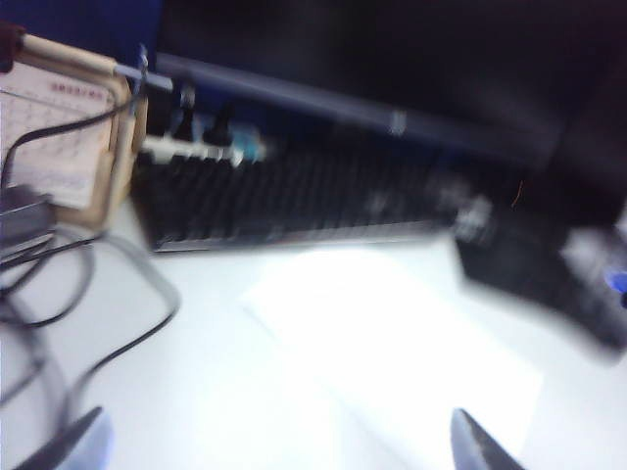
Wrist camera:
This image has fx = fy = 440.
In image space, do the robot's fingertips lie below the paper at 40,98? yes
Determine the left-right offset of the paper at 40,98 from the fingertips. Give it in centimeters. left: 22.5 cm
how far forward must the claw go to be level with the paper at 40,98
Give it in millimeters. 310 mm
